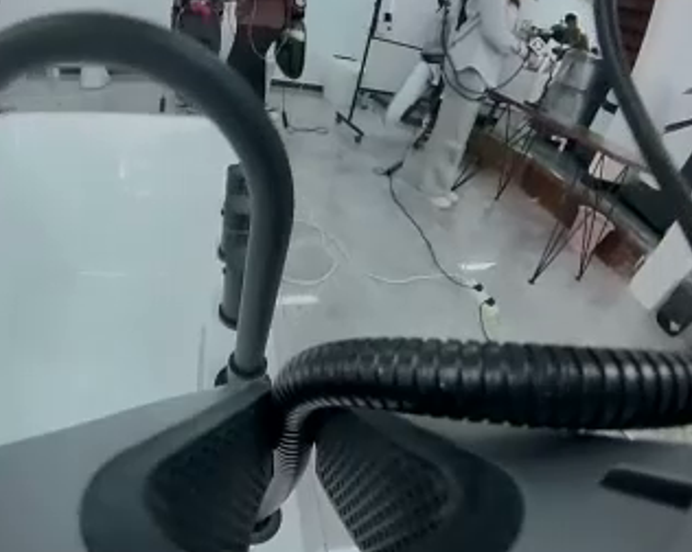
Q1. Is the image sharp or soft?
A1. It is rather soft and low in detail, especially in the background.

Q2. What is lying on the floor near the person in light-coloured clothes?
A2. A dark cable is lying on the floor beside them.

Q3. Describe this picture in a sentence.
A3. A wide, tilted view of a bright room shows a ribbed black hose and a curved dark tube up close, with people standing, cables on a shiny floor and a table with thin metal legs further back.

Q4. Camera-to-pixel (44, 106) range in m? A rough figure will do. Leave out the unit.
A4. 1.8

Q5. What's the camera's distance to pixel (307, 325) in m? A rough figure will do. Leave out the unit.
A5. 1.1

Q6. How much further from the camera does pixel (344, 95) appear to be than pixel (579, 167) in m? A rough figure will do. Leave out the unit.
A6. 0.9

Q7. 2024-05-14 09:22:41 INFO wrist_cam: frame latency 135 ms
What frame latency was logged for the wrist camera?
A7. 135 ms

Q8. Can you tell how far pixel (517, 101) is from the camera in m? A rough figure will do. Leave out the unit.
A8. 1.7

